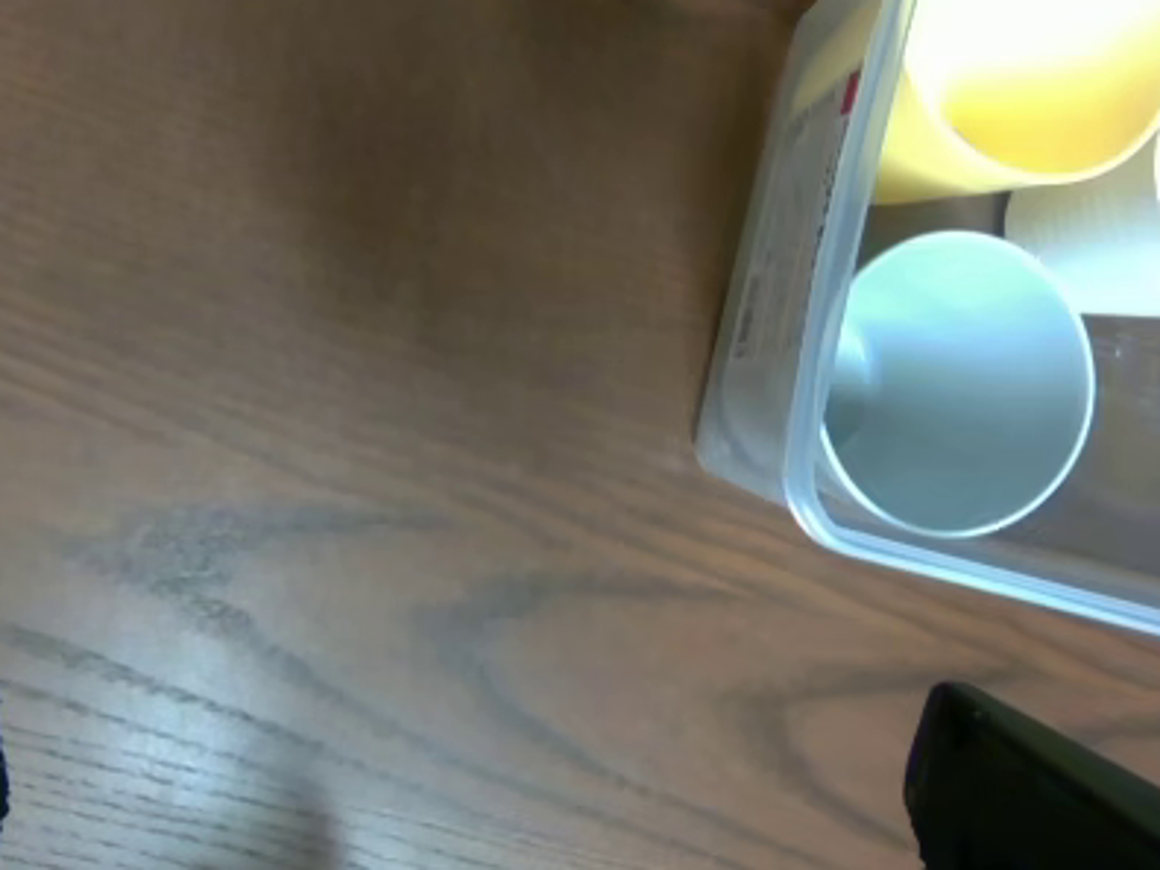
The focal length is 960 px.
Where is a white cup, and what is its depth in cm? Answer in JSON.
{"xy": [959, 396], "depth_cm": 27.8}
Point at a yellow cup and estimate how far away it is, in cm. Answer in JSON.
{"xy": [1044, 45], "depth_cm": 26.2}
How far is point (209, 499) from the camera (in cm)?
30.4
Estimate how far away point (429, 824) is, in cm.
31.3
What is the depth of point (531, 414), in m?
0.314
